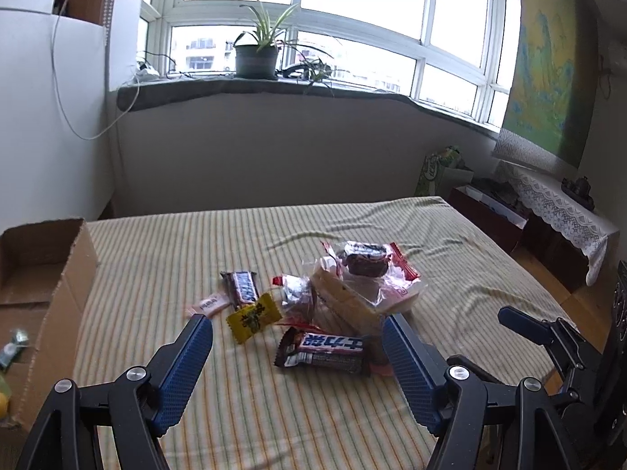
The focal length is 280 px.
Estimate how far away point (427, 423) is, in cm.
6.3
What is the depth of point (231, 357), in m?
0.221
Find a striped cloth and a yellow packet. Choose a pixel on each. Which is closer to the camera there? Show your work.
Striped cloth: at (266, 447), depth: about 15.9 cm
Yellow packet: at (251, 319), depth: about 23.8 cm
Depths: 15.9 < 23.8
Answer: striped cloth
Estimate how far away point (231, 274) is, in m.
0.287
